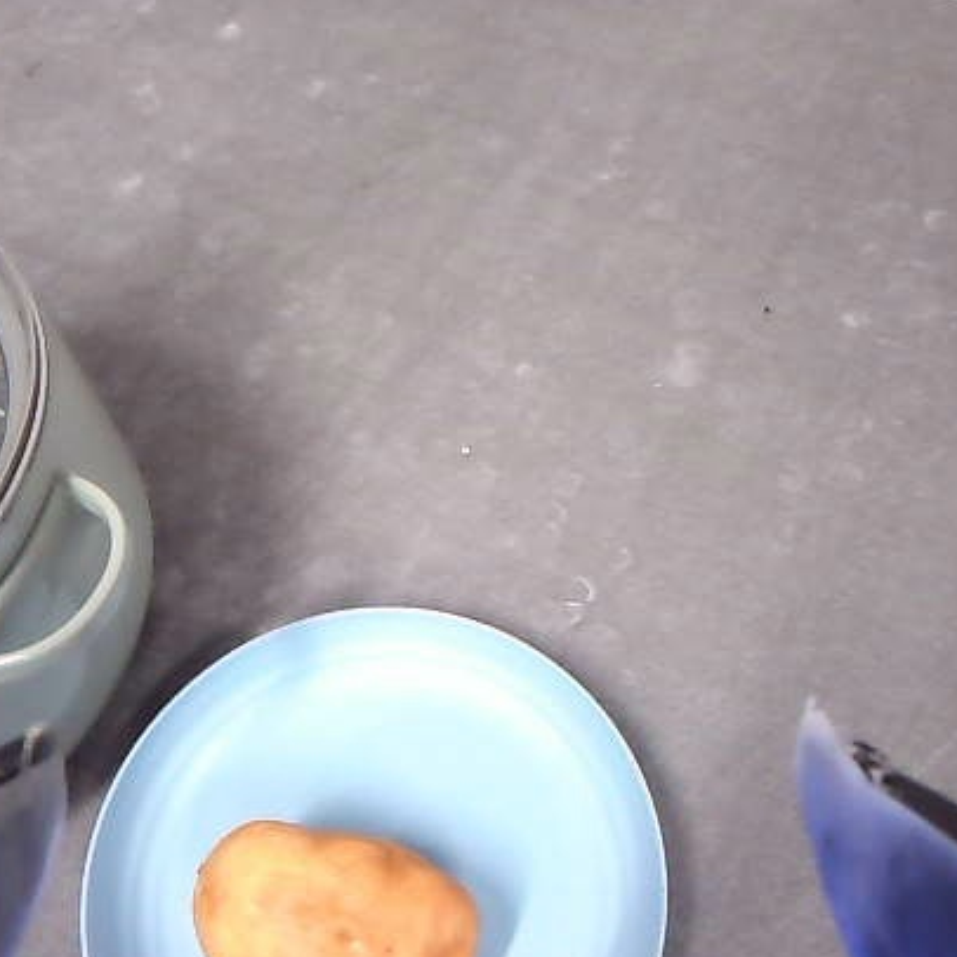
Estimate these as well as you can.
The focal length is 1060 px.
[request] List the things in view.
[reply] A plate, a potato-like item, a pot with a handle, and gripper fingers.
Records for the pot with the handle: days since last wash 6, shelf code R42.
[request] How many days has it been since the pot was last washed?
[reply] 6 days
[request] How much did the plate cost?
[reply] I can't tell the plate's price from a photo.
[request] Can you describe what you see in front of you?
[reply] Between my two blue gripper fingers, I see a light blue plate holding a brownish-orange, potato-like item on a grey surface, with part of a grey-green pot with a handle at the left.
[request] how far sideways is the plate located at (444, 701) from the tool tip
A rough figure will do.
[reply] Right 3 millimetres.
